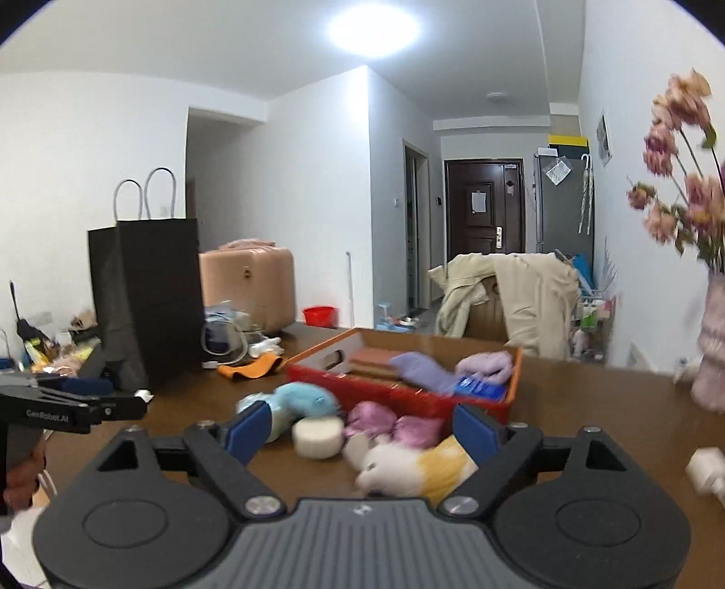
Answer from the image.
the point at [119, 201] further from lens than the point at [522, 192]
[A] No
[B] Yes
[A] No
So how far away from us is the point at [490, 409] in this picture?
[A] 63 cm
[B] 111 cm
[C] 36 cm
[C] 36 cm
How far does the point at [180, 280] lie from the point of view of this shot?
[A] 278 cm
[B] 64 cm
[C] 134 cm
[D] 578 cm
[B] 64 cm
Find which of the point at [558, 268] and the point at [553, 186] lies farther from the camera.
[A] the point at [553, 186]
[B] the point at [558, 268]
[A] the point at [553, 186]
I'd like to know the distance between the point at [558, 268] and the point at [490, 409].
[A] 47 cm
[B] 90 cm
[B] 90 cm
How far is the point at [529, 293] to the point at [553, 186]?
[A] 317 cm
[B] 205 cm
[B] 205 cm
